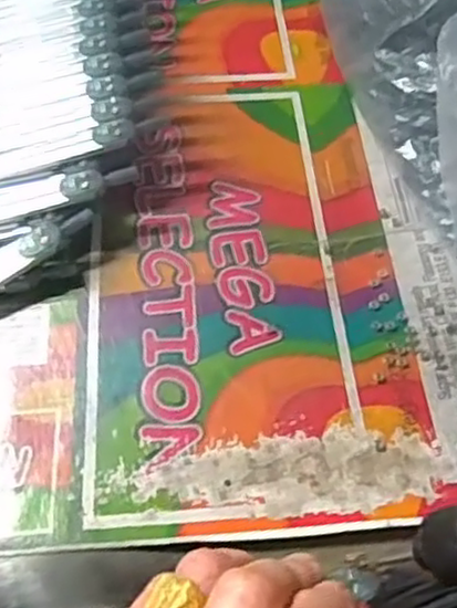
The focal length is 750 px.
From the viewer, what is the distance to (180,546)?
0.899 ft

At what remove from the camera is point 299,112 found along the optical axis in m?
0.384

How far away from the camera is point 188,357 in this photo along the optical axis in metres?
0.314

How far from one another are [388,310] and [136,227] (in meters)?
0.121

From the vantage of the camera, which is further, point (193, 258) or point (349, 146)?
point (349, 146)

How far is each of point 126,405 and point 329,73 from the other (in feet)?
0.702

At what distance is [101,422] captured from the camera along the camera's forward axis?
298mm

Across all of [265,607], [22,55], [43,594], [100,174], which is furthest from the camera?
[22,55]

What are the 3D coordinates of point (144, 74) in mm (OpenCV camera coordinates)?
(-41, -111, 352)

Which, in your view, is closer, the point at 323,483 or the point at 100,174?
the point at 323,483

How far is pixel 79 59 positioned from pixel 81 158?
0.059 m

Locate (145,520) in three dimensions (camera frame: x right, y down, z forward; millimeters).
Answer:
(-30, 77, 277)

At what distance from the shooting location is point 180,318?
32.3 centimetres

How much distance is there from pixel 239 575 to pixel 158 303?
14.9cm

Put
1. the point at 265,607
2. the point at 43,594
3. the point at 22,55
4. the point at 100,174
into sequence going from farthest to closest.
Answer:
the point at 22,55
the point at 100,174
the point at 43,594
the point at 265,607

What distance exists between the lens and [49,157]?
33.4cm

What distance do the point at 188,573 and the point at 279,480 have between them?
7.9 cm

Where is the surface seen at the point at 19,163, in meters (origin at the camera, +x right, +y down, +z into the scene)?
(-0.095, -0.064, 0.334)

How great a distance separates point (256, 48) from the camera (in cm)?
40.8

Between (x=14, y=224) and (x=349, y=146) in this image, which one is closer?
(x=14, y=224)

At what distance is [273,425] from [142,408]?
52 mm

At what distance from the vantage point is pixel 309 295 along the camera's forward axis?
1.086ft

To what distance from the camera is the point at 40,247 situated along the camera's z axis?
31.8 centimetres
